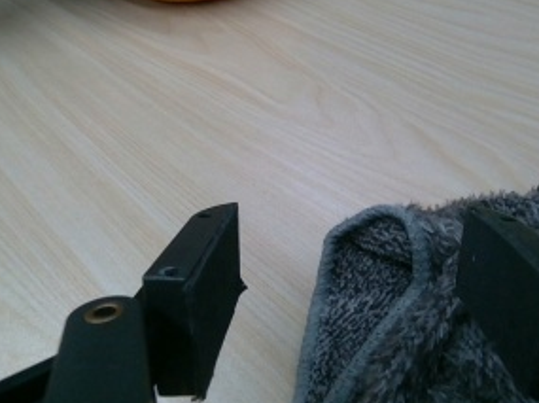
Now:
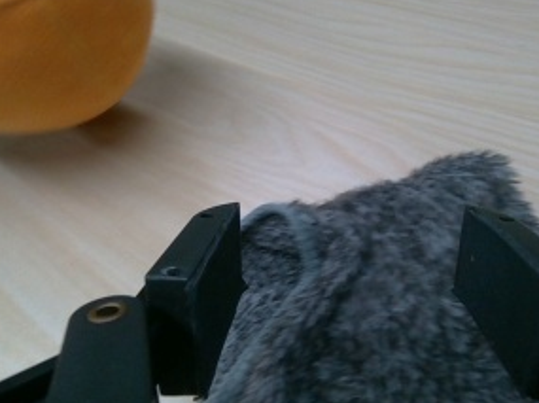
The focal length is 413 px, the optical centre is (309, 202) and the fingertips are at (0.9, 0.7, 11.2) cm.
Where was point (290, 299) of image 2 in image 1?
[399, 314]
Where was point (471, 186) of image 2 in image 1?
out of view
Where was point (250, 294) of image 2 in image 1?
[345, 299]
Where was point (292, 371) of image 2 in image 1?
[409, 400]
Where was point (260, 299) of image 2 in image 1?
[356, 306]
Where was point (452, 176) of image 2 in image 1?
out of view
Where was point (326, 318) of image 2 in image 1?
[444, 342]
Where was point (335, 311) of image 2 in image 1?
[452, 334]
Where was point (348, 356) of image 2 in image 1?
[472, 390]
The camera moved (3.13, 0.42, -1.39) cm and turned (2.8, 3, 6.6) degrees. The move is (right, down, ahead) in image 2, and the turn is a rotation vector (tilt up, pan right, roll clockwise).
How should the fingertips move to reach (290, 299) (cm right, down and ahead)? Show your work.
Match in image 1: (399, 314)
Lens distortion: small
Corrected for the turn = (399, 314) rotated by (-2.8, -3, -6.6) degrees = (391, 325)
Disparity in x = 391 − 290 = 101 px
Pixels from centre = 391 − 309 = 82 px
Depth = (focal length × move right − pixels from centre × move ahead) ÷ disparity = (413 × 3.13 − 82 × (-1.39)) ÷ 101 = (1292.69 − (-113.98)) ÷ 101 = 1406.67 ÷ 101 = 13.9 cm
Right of the camera = (x − centre x) × depth ÷ focal length = (290 − 309) × 13.9 ÷ 413 = -0.6 cm
Down from the camera = (y − centre y) × depth ÷ focal length = (299 − 202) × 13.9 ÷ 413 = 3.3 cm
Offset = (right, down, depth) − fingertips = (-0.6, 3.3, 13.9) − (0.9, 0.7, 11.2) = (-1.5, 2.6, 2.7) cm
Between the fingers? no
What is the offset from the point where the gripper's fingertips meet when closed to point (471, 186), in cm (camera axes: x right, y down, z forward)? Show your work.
Match in image 1: out of view, so can't triangulate
Depth by eye ≈ 14.7 cm
Right of the camera = (x − centre x) × depth ÷ focal length = (471 − 309) × 14.7 ÷ 413 = 5.8 cm
Down from the camera = (y − centre y) × depth ÷ focal length = (186 − 202) × 14.7 ÷ 413 = -0.6 cm
Offset = (right, down, depth) − fingertips = (5.8, -0.6, 14.7) − (0.9, 0.7, 11.2) = (4.9, -1.3, 3.5) cm
Between the fingers? no
